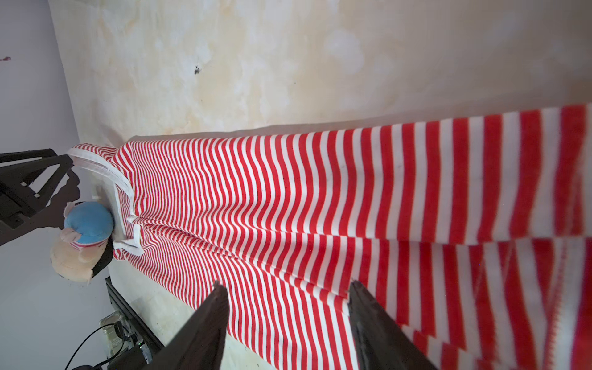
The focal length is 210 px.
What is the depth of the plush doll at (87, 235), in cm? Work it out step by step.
Actual size ≈ 16.0 cm
Edge pixels: (72, 280), (98, 203)
Size in pixels = √((98 - 72)² + (280 - 203)²) = 81 px
Distance from the camera = focal length · actual size / size in pixels = 210 · 16.0 / 81 = 41.5 cm
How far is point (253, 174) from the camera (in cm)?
16.7
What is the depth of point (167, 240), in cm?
28.5
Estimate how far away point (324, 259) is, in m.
0.14
